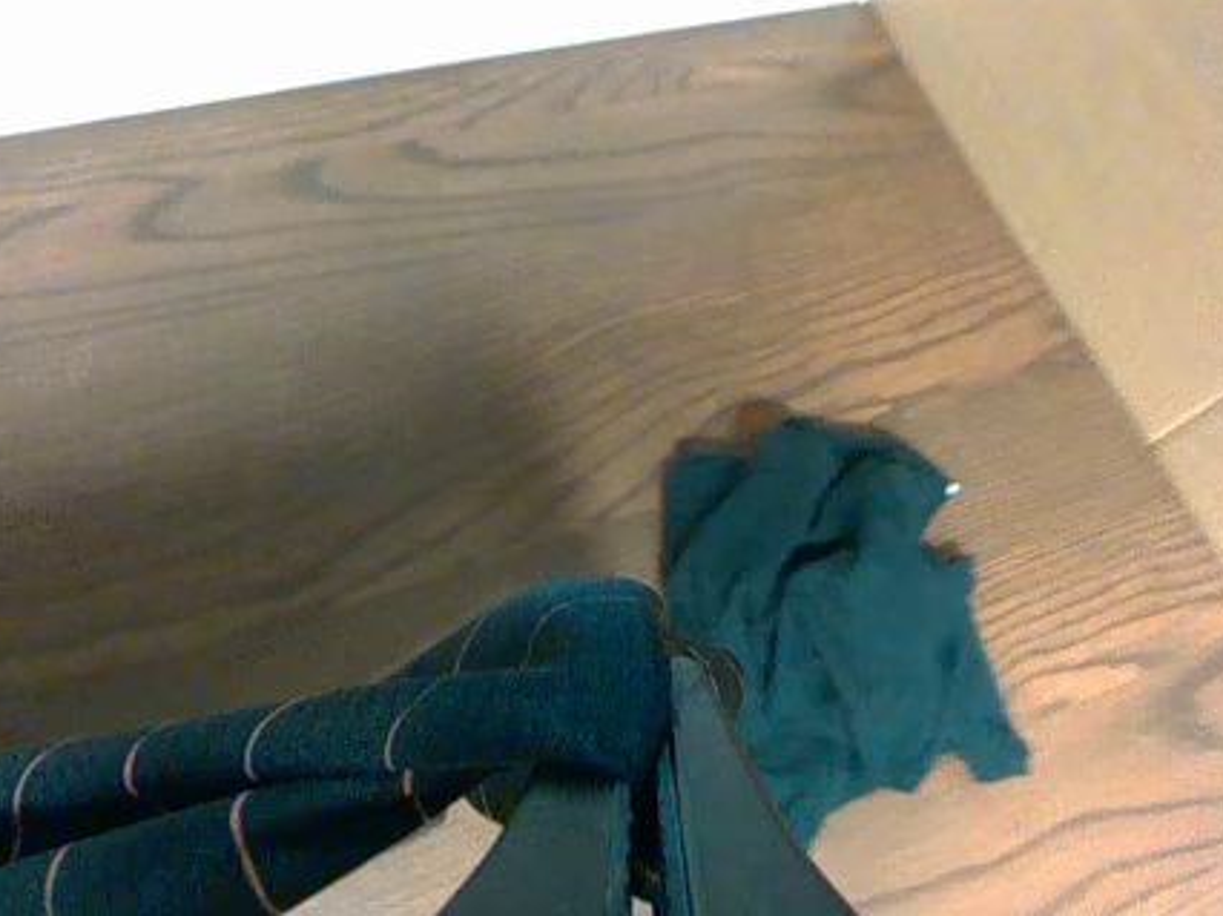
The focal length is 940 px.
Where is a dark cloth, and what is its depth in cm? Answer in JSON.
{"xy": [811, 587], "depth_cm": 44.5}
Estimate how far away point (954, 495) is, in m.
0.56
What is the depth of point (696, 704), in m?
0.08
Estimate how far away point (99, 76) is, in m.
0.55
